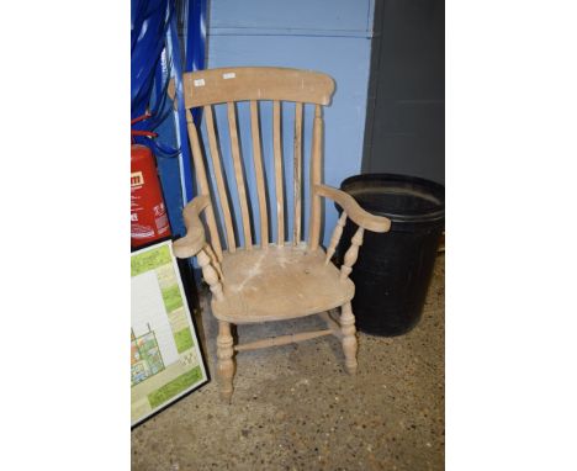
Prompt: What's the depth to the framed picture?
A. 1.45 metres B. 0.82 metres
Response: A

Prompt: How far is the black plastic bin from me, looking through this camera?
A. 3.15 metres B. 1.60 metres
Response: B

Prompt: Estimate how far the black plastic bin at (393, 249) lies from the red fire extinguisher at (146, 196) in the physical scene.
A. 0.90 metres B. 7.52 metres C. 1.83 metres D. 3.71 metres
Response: A

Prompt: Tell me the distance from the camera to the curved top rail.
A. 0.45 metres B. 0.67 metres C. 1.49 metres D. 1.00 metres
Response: C

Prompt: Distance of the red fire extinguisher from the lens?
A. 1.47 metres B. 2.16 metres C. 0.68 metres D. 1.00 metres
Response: A

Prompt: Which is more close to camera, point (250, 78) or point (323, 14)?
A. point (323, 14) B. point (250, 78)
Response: B

